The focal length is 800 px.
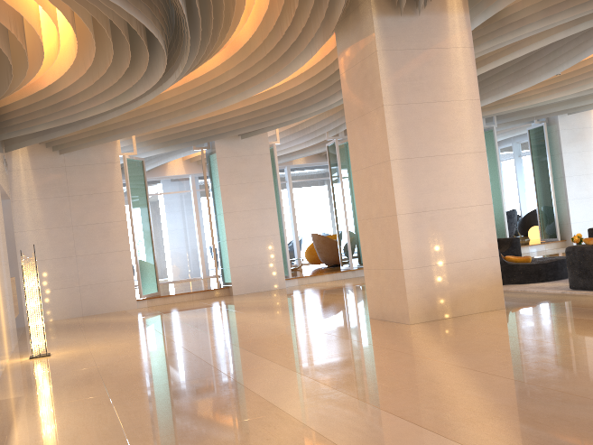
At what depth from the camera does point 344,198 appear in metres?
19.3

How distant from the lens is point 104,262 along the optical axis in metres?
17.7

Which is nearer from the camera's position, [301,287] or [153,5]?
[153,5]

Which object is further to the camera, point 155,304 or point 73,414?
point 155,304

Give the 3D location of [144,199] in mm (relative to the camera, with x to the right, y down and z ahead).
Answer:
(-3487, -540, 18749)

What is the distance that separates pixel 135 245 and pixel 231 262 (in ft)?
6.98

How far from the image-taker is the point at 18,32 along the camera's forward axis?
9712 millimetres

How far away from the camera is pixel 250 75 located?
1246cm

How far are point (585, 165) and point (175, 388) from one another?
17.0 meters

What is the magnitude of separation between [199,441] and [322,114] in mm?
14165

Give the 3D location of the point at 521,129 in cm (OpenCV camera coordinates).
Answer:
(696, -288, 2443)

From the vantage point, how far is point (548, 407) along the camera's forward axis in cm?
447

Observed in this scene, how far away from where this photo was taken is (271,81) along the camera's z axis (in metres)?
12.5

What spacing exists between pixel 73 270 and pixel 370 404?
13.4 m

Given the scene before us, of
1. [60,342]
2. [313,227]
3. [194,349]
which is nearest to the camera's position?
[194,349]

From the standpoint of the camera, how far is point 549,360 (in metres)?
5.84

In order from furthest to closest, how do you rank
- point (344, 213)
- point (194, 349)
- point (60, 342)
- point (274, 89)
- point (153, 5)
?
point (344, 213) → point (274, 89) → point (60, 342) → point (194, 349) → point (153, 5)

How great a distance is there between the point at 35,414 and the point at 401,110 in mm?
5034

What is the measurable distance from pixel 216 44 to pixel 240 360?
5028 mm

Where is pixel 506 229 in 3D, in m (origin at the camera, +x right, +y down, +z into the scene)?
(5.49, 0.19, 20.58)

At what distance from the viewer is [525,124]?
22032 mm

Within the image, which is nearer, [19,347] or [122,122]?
[19,347]

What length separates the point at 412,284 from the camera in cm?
900
